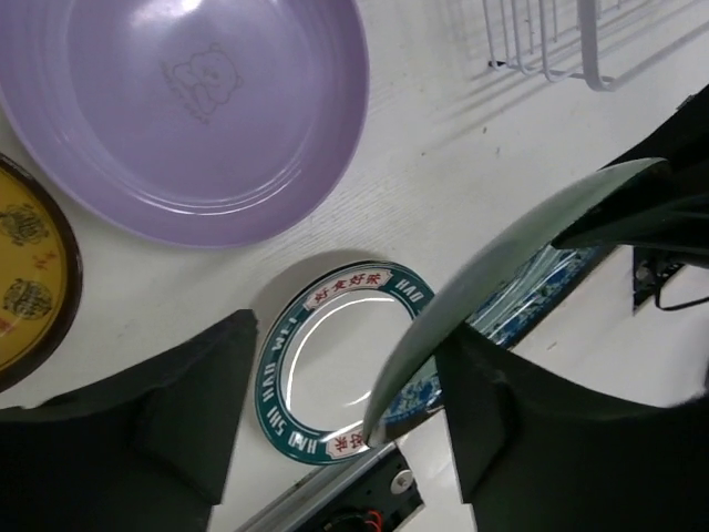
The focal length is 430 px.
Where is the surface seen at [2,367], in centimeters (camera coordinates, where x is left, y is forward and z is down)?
(19.4, 23.5, 5.2)

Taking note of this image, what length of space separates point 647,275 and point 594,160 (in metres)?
0.242

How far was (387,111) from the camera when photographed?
1.066ft

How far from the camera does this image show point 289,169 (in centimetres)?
29.2

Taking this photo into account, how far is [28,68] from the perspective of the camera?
20.1 centimetres

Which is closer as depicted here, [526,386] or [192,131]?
[526,386]

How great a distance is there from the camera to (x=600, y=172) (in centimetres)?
12.8

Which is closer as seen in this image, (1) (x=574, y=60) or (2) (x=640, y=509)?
(2) (x=640, y=509)

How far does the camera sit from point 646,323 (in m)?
0.667

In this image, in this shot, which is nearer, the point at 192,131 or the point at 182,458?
the point at 182,458

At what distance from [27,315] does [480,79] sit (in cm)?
36.3

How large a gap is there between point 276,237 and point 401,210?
0.360 feet

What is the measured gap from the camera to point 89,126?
22.6 cm

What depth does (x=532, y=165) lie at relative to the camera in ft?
1.401

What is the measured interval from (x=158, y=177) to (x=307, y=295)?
123mm

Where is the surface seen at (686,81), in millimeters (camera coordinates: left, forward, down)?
(-403, 526, -234)

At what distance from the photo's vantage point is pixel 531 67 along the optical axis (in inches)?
15.23
